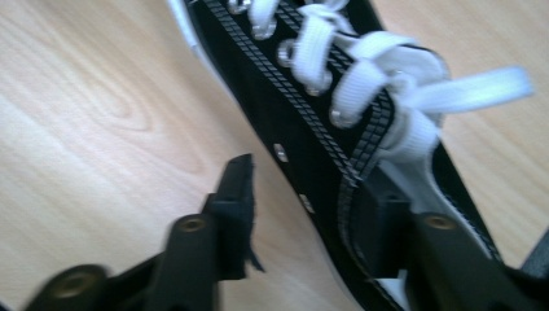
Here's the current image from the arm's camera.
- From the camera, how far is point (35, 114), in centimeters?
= 15.1
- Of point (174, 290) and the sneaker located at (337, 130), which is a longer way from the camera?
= sneaker located at (337, 130)
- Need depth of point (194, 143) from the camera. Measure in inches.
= 6.2
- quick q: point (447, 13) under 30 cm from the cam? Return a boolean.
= true
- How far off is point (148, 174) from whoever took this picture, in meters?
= 0.154
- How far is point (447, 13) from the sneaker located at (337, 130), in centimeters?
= 12.9
